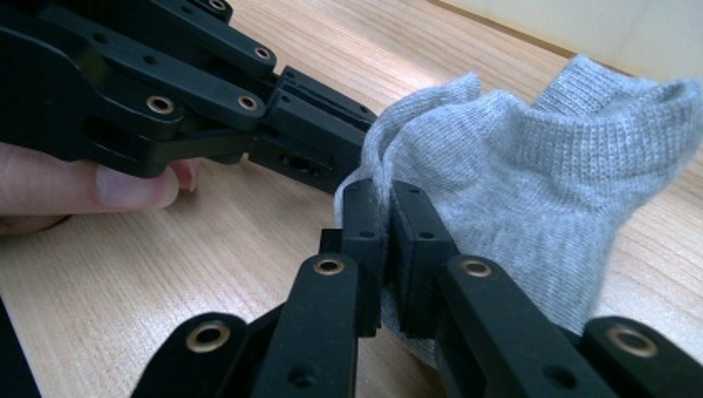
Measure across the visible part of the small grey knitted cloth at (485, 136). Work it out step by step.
Actual size ≈ 5.6 cm
Endpoints: (404, 99), (636, 207)
Size in the image = √((636 - 404)² + (207 - 99)²) = 256 px
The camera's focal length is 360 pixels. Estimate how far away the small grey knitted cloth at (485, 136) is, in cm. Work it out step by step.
Depth = focal length × actual size / size in the image = 360 × 5.6 / 256 = 7.9 cm
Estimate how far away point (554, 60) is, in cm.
15.3
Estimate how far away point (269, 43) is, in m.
0.183
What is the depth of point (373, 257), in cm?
7.3
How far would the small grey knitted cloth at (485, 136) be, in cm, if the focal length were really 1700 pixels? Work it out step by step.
Depth = focal length × actual size / size in the image = 1700 × 5.6 / 256 = 37.2 cm
